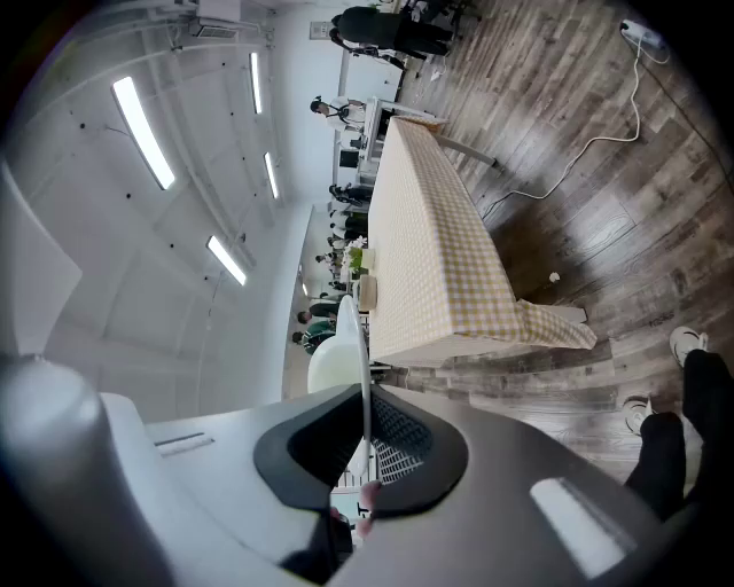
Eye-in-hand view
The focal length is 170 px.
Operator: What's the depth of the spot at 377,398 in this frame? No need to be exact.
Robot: The spot at 377,398 sits about 0.09 m away.
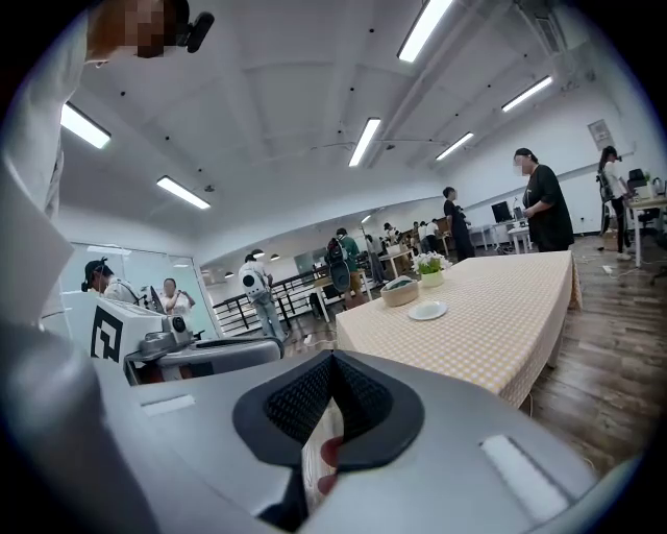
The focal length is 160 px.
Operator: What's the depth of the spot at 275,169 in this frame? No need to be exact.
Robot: The spot at 275,169 sits about 3.25 m away.
